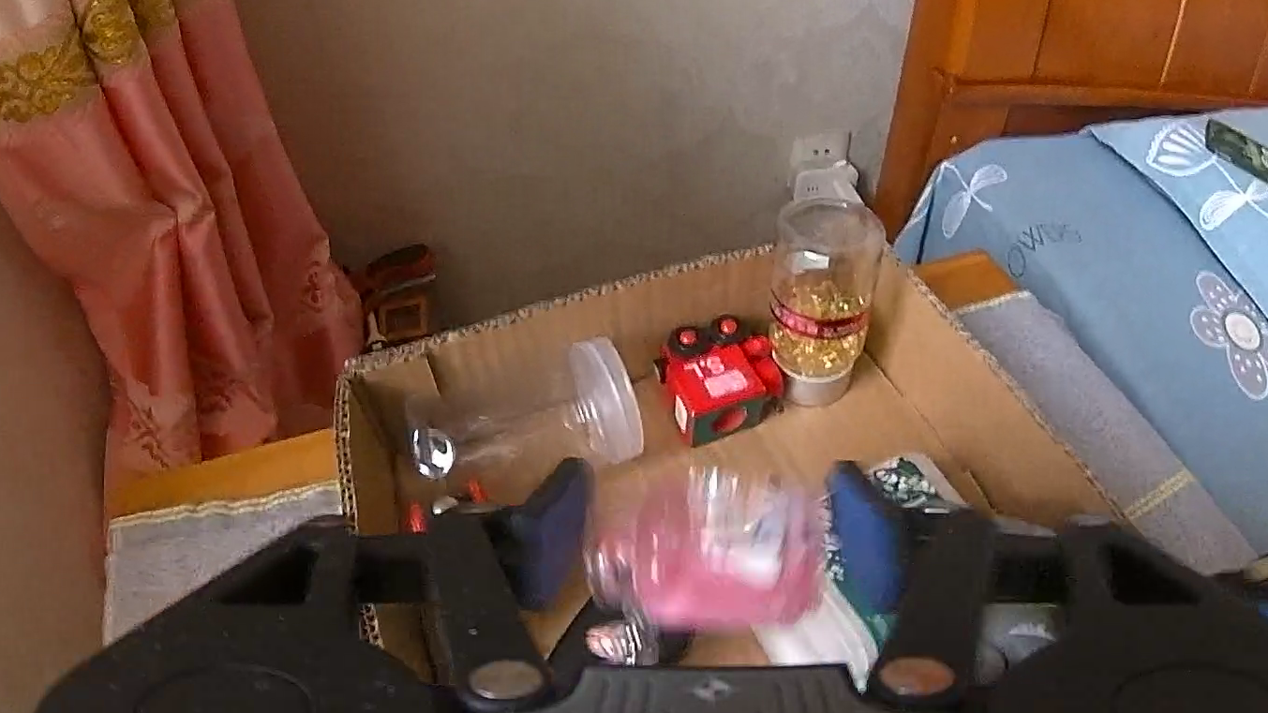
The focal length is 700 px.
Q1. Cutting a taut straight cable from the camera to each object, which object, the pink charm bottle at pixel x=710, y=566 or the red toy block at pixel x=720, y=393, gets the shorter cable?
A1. the pink charm bottle

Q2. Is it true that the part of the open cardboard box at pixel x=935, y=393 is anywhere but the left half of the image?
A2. yes

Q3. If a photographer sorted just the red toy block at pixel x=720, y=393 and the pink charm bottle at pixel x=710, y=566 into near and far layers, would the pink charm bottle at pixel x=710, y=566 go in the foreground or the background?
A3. the foreground

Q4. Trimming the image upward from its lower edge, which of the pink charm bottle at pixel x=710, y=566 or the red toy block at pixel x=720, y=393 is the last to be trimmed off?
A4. the red toy block

